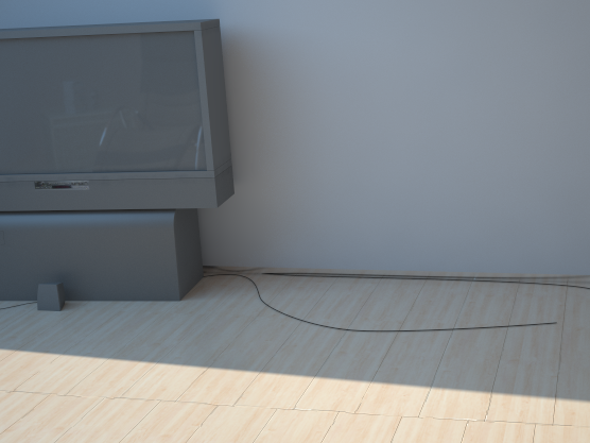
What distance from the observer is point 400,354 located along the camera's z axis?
415 centimetres

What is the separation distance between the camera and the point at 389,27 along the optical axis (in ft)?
15.8

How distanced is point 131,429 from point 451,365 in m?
1.33

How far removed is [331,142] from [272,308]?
0.95 meters

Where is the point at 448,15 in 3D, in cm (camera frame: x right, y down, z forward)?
(78, -105, 470)

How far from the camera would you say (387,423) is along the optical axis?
3.54 meters

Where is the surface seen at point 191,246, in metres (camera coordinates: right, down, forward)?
(-0.56, 0.14, 5.24)

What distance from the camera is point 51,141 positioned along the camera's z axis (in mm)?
5055

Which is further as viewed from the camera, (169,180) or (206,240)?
(206,240)

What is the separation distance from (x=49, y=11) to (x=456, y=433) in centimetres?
340

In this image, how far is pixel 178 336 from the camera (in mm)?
4583

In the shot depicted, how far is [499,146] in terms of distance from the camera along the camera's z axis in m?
4.80

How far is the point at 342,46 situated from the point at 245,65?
555 mm

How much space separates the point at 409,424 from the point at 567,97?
2.00 metres

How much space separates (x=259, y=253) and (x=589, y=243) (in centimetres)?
183

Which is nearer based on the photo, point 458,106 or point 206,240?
point 458,106

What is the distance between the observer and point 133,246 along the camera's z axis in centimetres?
506

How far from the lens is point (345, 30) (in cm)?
488

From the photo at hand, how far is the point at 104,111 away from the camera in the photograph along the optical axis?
16.2 ft

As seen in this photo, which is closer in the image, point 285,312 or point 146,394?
point 146,394

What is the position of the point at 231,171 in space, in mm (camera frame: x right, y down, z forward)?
(-342, -274, 5177)

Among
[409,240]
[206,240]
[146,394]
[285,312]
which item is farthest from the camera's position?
[206,240]

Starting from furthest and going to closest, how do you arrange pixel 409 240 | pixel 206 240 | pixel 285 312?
1. pixel 206 240
2. pixel 409 240
3. pixel 285 312
